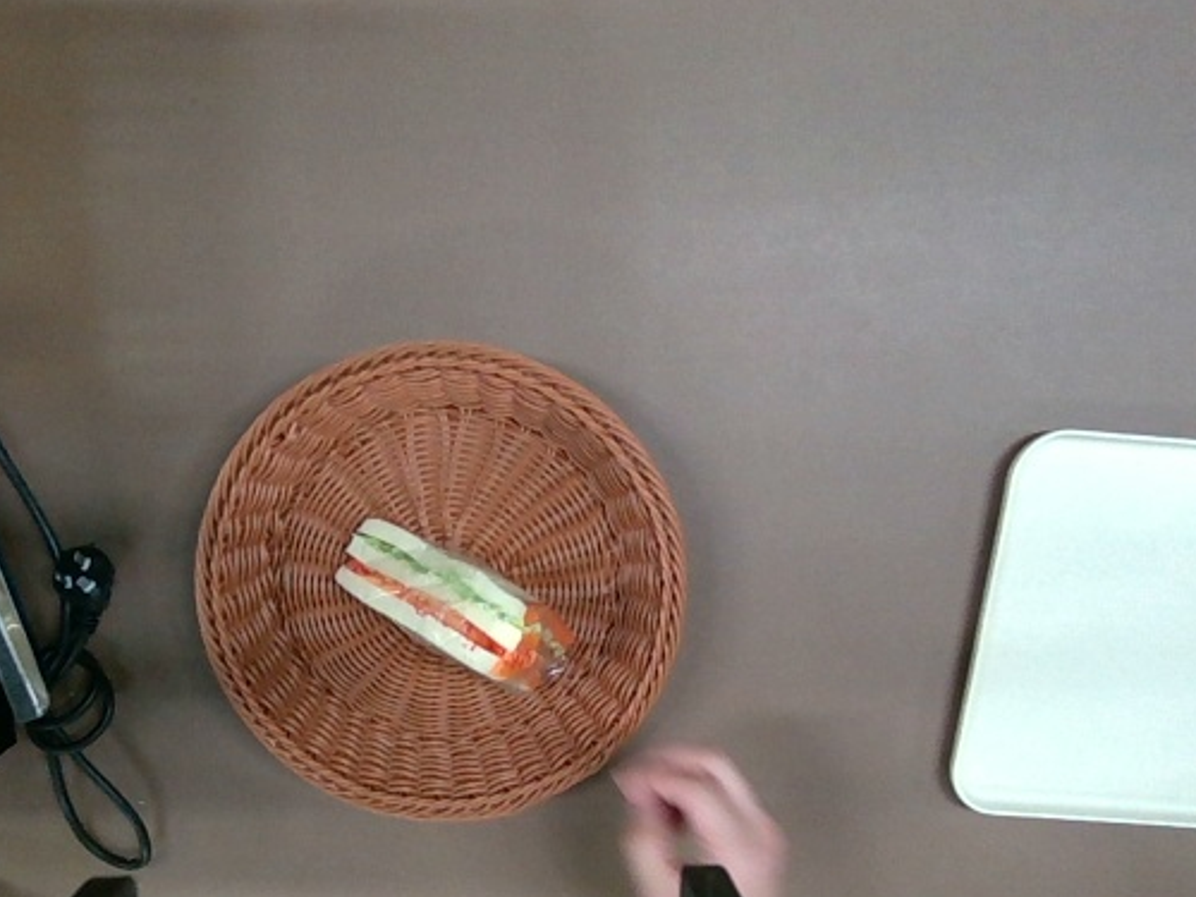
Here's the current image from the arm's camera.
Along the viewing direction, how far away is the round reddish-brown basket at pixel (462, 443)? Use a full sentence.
Along the camera's viewing axis, the round reddish-brown basket at pixel (462, 443) is 57.5 cm out.
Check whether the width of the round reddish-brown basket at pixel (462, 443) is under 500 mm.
yes
